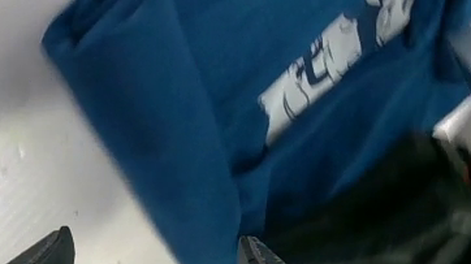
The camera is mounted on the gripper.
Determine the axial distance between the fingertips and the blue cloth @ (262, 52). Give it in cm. Approximately 11.3 cm
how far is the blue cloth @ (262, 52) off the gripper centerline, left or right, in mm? 44 mm right
